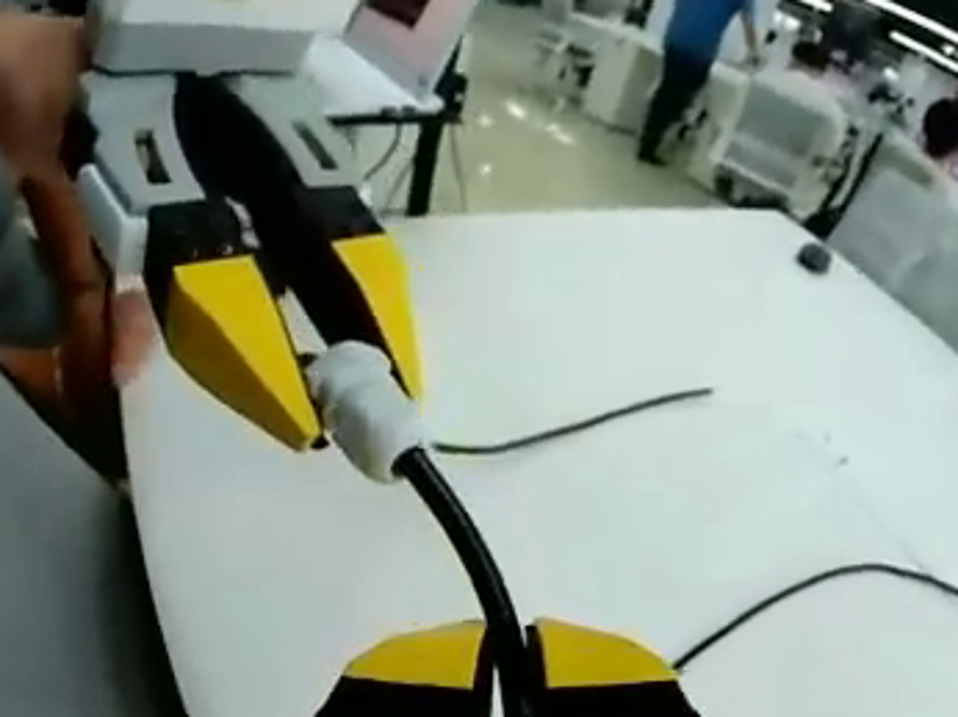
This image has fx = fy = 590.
**narrower than 3 cm, the gland?**
Yes

**Let me know the depth of the gland. (Unit: centimeters) Leave out the unit.**
12.0

